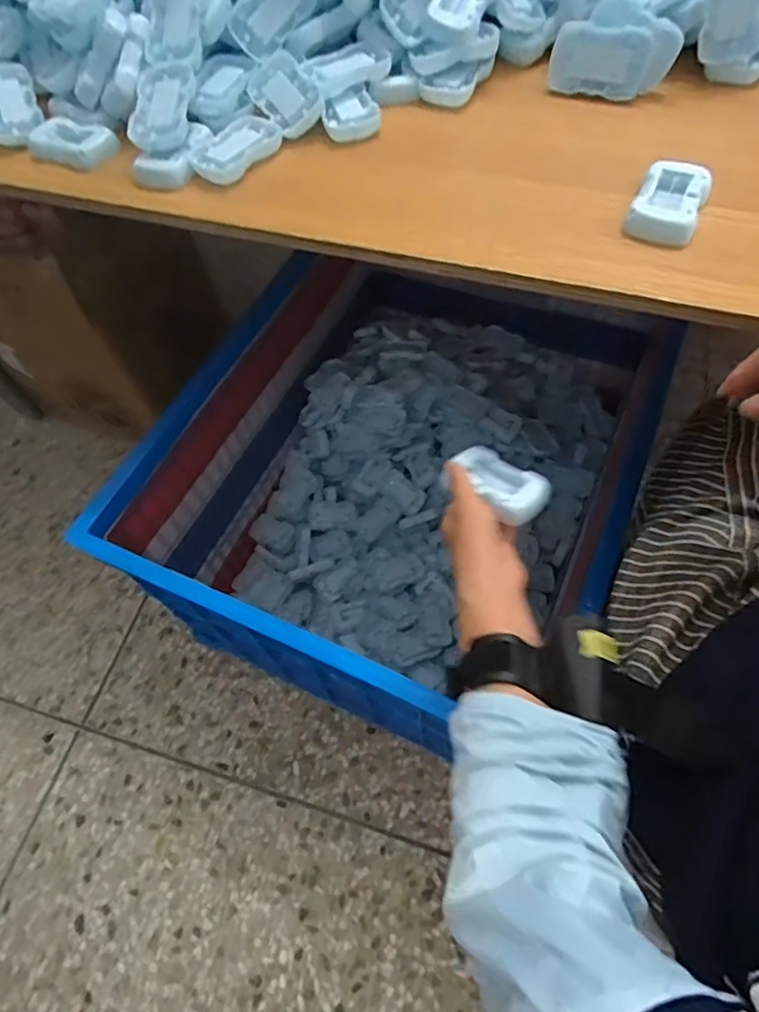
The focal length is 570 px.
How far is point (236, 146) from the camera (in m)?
0.537
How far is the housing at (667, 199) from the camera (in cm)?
46.1
